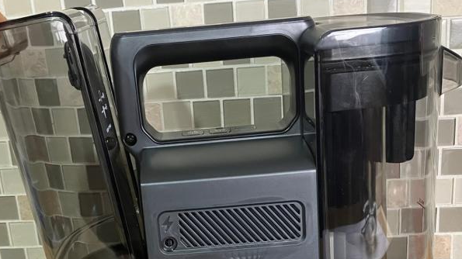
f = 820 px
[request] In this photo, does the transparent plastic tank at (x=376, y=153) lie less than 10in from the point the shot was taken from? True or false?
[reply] False.
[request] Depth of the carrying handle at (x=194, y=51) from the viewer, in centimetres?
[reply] 54.7cm, roughly.
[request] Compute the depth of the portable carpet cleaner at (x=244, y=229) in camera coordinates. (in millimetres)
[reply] Roughly 509mm.
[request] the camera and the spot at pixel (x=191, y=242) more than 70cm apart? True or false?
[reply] False.
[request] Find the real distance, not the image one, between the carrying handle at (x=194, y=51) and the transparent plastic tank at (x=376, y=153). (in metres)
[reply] Somewhere around 0.138m.
